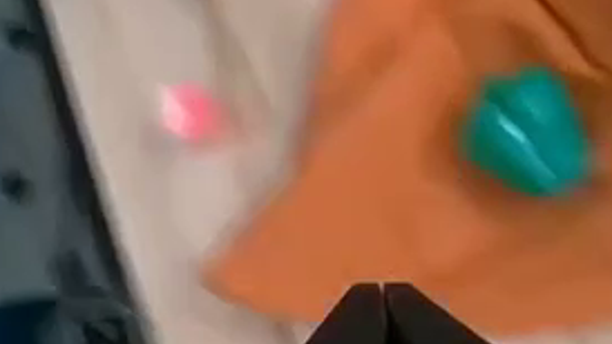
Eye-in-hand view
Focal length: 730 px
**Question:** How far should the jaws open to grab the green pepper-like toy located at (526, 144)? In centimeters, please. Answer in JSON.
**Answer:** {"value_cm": 4.7}

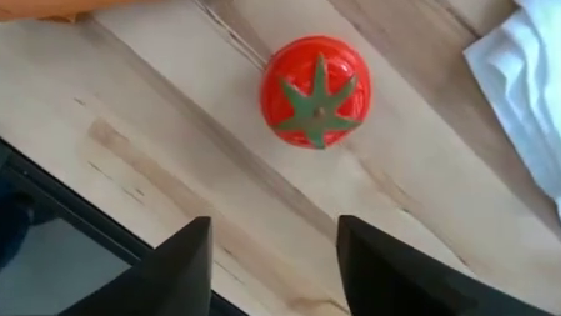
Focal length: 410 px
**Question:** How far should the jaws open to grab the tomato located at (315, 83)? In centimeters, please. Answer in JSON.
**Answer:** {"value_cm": 5.0}

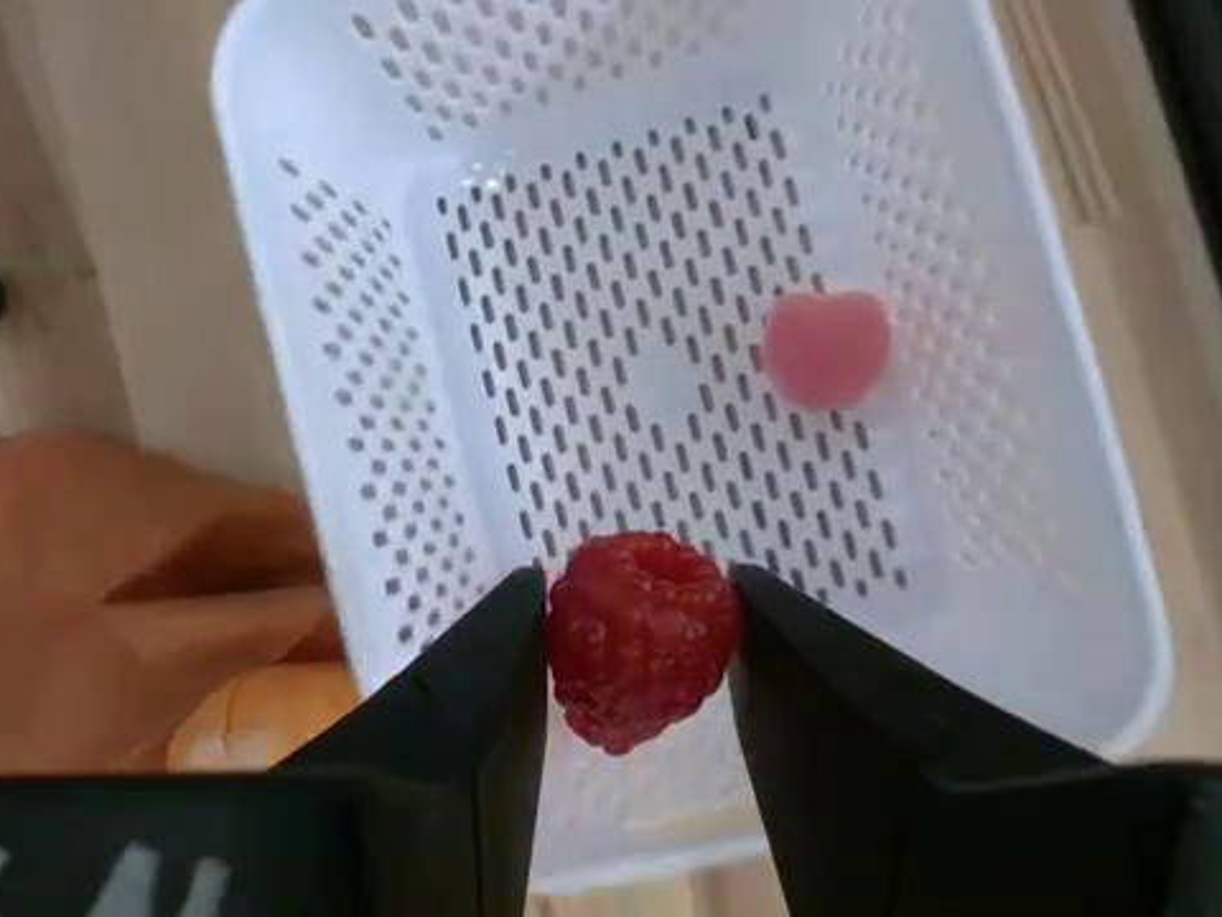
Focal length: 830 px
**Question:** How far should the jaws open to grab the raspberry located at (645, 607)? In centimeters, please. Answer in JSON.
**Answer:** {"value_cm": 2.1}

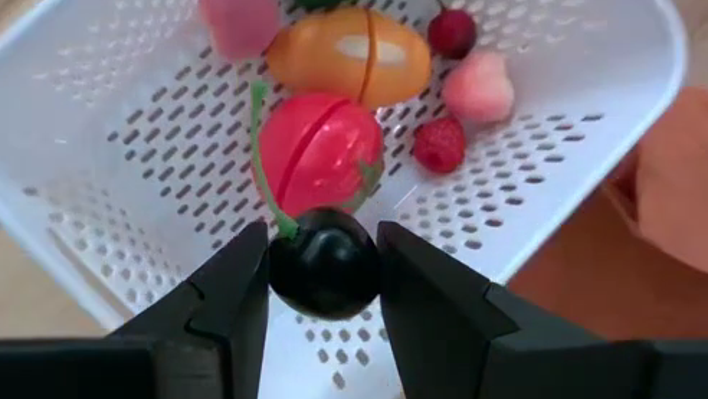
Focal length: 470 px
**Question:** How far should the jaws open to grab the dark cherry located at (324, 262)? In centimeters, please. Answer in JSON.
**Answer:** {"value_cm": 2.3}

